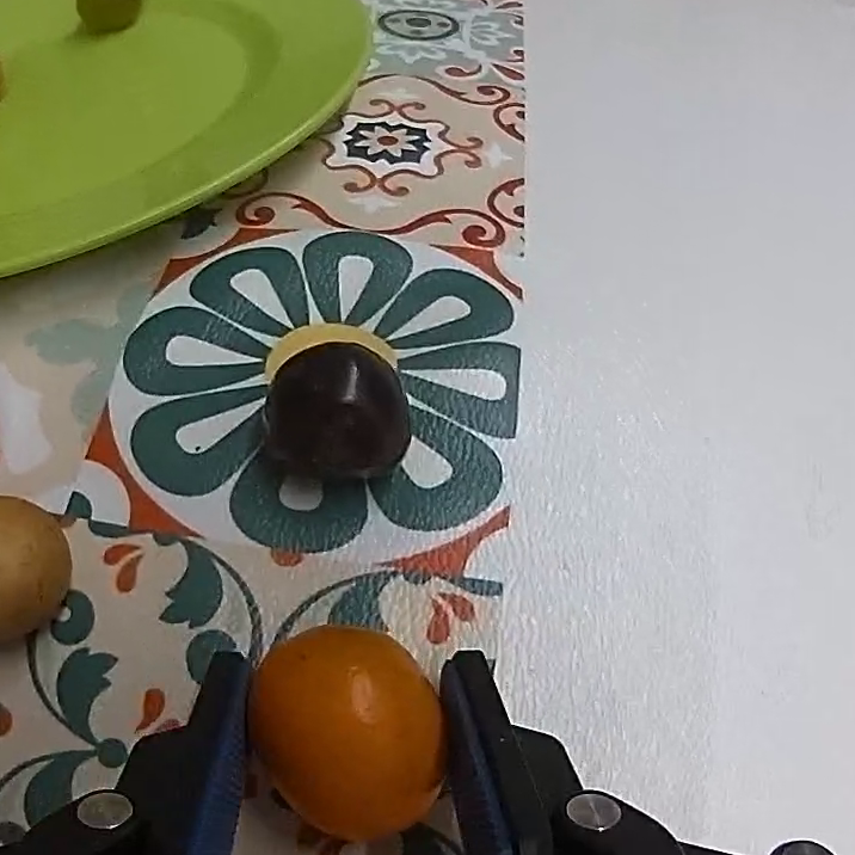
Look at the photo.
Input: Which half of the photo, right or left, would you crop off to keep the green plate at (108, 134)? Return JSON.
Output: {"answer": "right"}
Input: A curtain is raised over the photo from its bottom edge. Which of the small orange at (346, 717) or the dark purple fruit at (333, 410) gets covered first? Return JSON.
Output: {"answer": "the small orange"}
Input: Is a left pan the correct fix for the green plate at (108, 134) being off-centre? Return JSON.
Output: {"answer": "yes"}
Input: Using screen coordinates where y increases downward, is the dy needed to move a cursor from the small orange at (346, 717) to the dark purple fruit at (333, 410) negative or positive? Return JSON.
Output: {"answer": "negative"}
